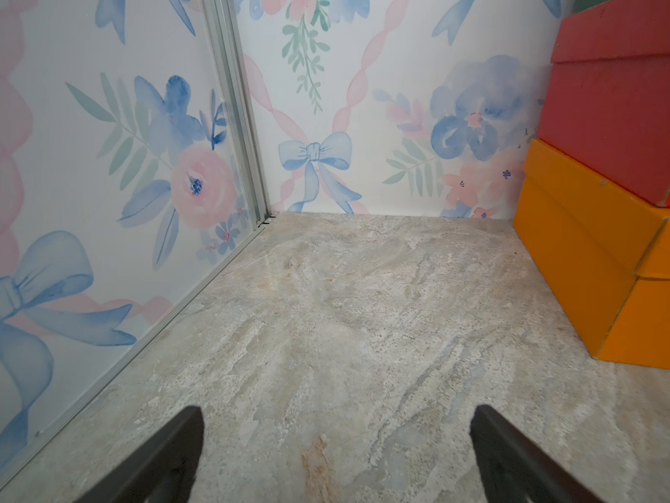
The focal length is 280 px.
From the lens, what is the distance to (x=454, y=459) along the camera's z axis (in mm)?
172

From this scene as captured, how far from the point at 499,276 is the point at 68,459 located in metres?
0.405

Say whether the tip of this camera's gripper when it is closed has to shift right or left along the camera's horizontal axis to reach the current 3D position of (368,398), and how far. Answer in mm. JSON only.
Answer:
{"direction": "right", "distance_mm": 24}

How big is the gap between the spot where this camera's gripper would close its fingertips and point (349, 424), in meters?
0.119

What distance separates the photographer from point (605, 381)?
0.669ft

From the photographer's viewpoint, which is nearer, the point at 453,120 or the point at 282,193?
the point at 453,120

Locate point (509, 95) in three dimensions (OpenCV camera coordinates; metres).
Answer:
(0.252, -0.209, 0.404)

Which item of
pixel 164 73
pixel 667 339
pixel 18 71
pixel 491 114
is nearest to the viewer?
pixel 667 339

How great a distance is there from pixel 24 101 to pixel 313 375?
12.54 inches

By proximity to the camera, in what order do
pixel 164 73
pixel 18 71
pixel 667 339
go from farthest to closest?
pixel 164 73
pixel 18 71
pixel 667 339

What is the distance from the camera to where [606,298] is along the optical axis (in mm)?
208

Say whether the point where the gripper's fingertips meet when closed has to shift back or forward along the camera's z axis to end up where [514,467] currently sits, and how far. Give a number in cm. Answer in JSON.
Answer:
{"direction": "back", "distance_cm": 2.3}

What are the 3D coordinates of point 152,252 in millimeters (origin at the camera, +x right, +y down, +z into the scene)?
(-228, 1, 358)

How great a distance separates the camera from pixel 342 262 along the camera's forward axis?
0.371 metres

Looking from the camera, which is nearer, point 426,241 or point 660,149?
point 660,149

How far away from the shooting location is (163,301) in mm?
374

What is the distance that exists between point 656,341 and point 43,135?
20.28 inches

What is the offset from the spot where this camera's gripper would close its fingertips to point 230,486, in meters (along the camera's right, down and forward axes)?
(-0.066, 0.083, 0.077)

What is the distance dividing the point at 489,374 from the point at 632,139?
18.9 cm

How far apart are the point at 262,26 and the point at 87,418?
0.512 m

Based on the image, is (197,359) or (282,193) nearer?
(197,359)

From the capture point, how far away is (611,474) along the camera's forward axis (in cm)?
15.8

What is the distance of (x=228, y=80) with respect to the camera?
0.459 metres

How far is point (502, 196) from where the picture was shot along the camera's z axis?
1.508 feet

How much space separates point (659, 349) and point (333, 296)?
26.6cm

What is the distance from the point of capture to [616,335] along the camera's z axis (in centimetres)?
20.5

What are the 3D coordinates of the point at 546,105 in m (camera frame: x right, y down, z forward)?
(0.261, -0.168, 0.345)
